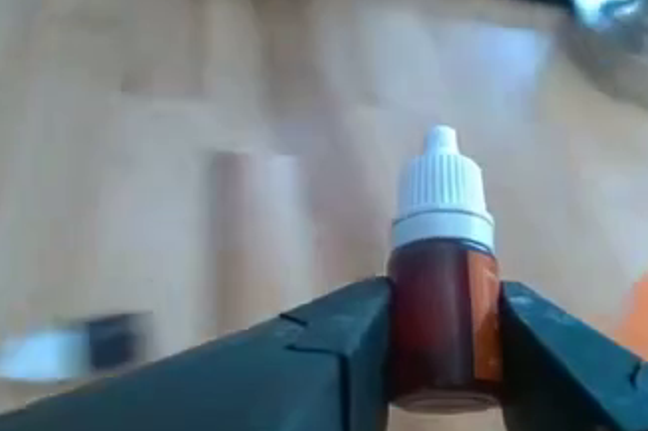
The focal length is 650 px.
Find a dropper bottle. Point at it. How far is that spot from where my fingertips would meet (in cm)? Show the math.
Where the fingertips would meet: pixel (450, 309), depth: about 10.9 cm
Dropper bottle: pixel (444, 267), depth: about 10.0 cm
Forward = object depth - fingertip depth = 10.0 - 10.9 = -0.9 cm
Right of the fingertips: about -0.2 cm
Down from the fingertips: about -0.8 cm
Total distance = sqrt(forward^2 + right^2 + down^2) = sqrt((-0.9)^2 + (-0.2)^2 + (-0.8)^2) = 1.2 cm
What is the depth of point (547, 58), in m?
0.49
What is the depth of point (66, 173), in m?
0.28
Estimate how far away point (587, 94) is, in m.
0.46
